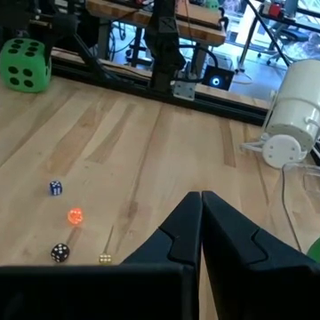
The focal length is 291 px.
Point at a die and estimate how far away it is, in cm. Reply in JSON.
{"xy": [23, 61], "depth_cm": 54.1}
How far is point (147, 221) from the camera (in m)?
0.379
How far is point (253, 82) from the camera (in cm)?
345.1
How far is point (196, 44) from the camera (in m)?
1.647
